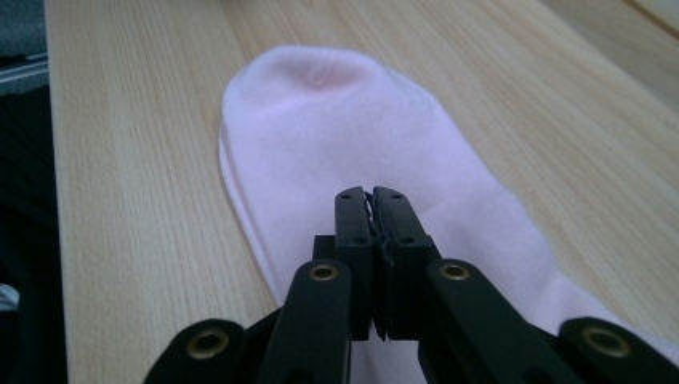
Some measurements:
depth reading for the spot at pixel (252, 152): 12.8cm
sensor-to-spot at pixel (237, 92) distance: 14.1cm
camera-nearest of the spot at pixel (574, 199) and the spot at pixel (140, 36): the spot at pixel (574, 199)
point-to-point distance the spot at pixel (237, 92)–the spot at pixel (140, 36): 7.2cm
